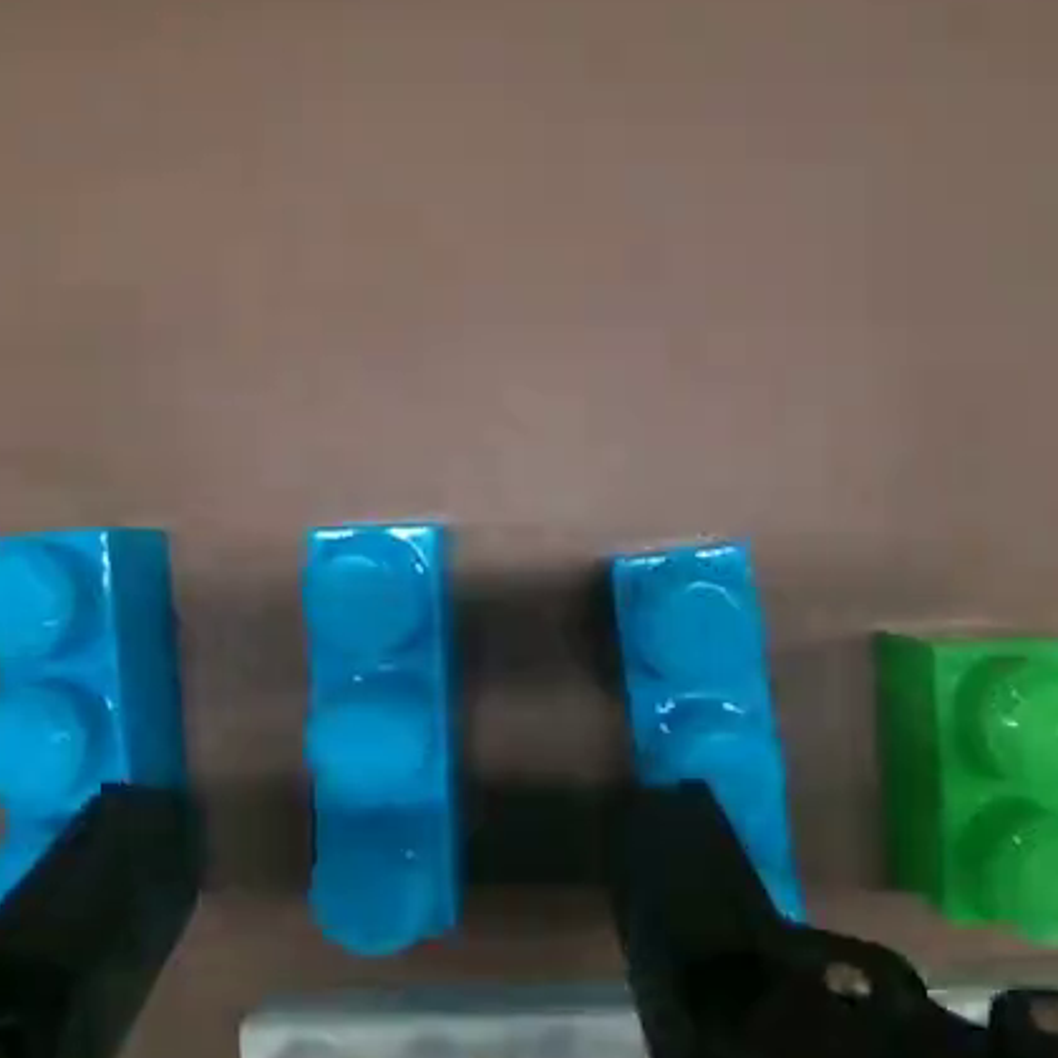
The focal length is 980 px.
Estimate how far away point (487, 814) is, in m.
0.258
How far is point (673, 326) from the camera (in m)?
0.262
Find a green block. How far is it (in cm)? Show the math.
Location: (993, 777)
Edge pixels: (992, 639), (1010, 931)
Span in the image = sqrt((1010 - 992)^2 + (931 - 639)^2) = 293 px
Physical span: about 6.1 cm
Depth = focal length * physical span / span in the image = 980 * 6.1 / 293 = 20.4 cm
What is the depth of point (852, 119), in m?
0.262
